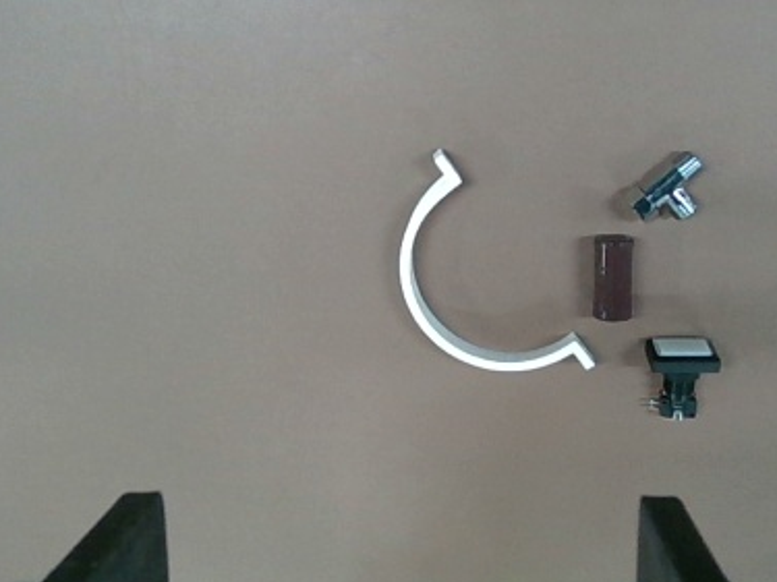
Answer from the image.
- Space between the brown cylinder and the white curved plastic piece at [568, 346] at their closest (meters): 0.020
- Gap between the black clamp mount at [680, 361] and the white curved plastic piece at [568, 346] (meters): 0.041
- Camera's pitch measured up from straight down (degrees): 17
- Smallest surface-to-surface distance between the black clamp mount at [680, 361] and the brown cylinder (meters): 0.031
